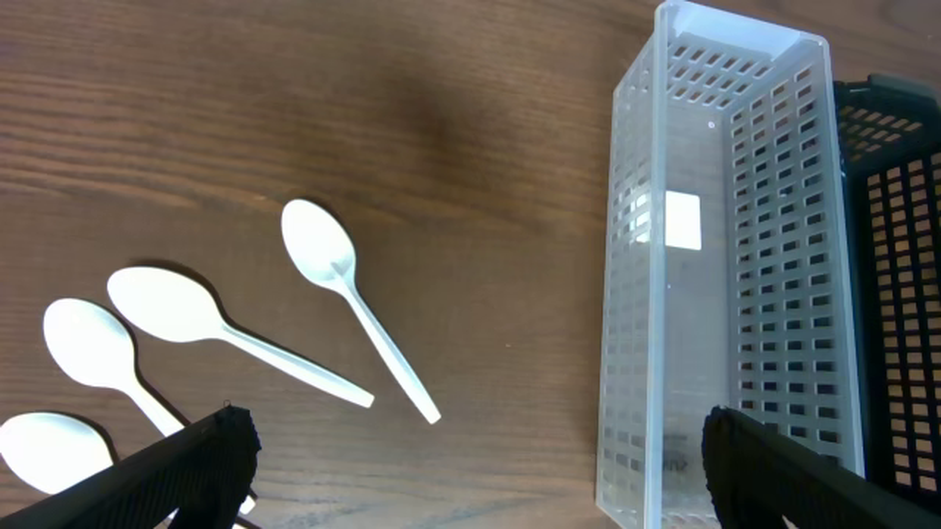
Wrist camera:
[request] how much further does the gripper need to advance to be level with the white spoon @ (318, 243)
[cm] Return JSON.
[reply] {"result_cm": 21.7}
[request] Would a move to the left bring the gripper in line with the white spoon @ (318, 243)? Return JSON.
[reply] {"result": true}
